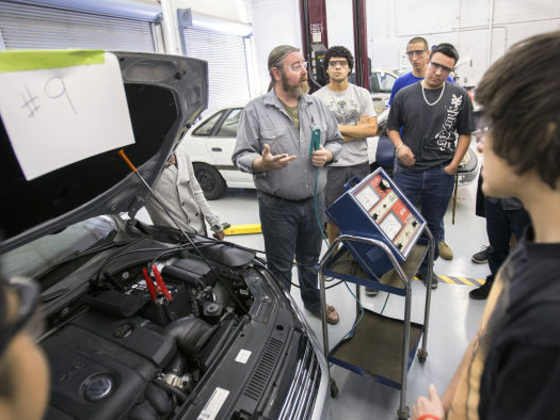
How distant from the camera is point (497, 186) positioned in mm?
700

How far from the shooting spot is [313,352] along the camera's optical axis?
1.45 meters

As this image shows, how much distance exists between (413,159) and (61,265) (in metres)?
2.36

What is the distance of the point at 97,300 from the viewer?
138 centimetres

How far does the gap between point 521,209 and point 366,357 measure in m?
1.29

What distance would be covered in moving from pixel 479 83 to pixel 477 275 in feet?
8.80

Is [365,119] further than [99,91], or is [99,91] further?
[365,119]

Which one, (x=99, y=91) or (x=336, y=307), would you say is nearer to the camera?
(x=99, y=91)

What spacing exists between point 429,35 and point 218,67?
5.85 meters

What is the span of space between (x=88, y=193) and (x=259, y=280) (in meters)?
0.87

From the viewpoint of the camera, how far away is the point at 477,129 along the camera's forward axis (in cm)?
76

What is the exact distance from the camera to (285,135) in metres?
2.06

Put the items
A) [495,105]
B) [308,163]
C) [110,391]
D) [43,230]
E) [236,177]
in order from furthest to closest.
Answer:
1. [236,177]
2. [308,163]
3. [43,230]
4. [110,391]
5. [495,105]

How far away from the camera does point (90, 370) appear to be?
109 centimetres

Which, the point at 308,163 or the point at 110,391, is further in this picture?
the point at 308,163

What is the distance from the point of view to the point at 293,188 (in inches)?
81.6

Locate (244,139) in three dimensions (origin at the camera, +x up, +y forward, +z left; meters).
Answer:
(0.43, 2.12, 0.22)

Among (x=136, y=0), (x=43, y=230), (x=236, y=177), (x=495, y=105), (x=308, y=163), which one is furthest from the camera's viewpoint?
(x=136, y=0)

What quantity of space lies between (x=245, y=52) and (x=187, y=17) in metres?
3.60

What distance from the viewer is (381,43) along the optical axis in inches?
400

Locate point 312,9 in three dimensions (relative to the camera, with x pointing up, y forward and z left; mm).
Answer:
(2556, 4424, -402)

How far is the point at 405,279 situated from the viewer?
1482 millimetres

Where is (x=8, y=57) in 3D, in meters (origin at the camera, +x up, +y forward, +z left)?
(0.35, 0.77, 0.62)
